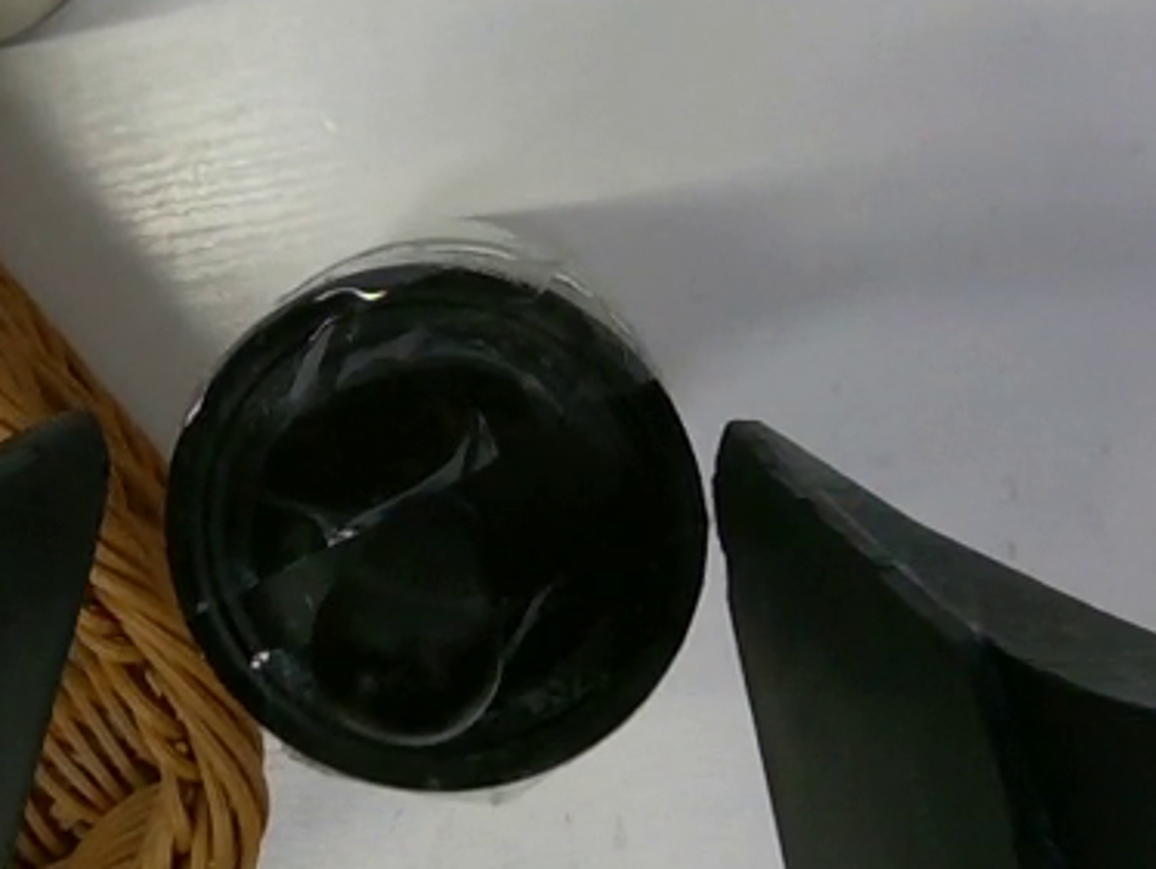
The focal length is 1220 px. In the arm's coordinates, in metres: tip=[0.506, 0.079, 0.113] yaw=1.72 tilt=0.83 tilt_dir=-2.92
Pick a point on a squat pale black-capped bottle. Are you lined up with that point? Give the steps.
Squat pale black-capped bottle: at (440, 595)
Spot straight below the gripper: (405, 444)
Error right in the picture ≈ 0.006 m
Error up in the picture ≈ -0.013 m
Picture right, in the arm's axes = (cos(yaw), sin(yaw)) = (cos(1.72), sin(1.72)) = (-0.149, 0.989)
Picture up, in the arm's axes = (-sin(yaw), cos(yaw)) = (-0.989, -0.149)
Move = error right × picture right + error up × picture up = 0.006 × (-0.149, 0.989) + (-0.013) × (-0.989, -0.149) = (0.012, 0.008) m
New position = tip + move = (0.506, 0.079) + (0.012, 0.008) = (0.518, 0.087) m
Distance to move = √(0.012² + 0.008²) = 0.014 m
Lined up (within 0.02 m)? 0.014 < 0.02, so yes
